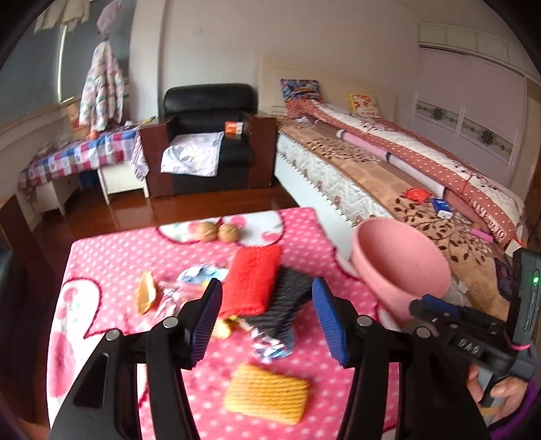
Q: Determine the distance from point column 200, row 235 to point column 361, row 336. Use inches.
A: 12.3 inches.
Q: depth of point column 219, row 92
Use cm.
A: 147.8 centimeters.
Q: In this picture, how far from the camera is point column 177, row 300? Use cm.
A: 21.3 centimeters.
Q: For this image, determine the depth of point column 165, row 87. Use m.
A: 1.404 meters.
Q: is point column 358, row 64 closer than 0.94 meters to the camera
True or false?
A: False.
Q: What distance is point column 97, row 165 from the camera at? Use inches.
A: 40.4 inches.
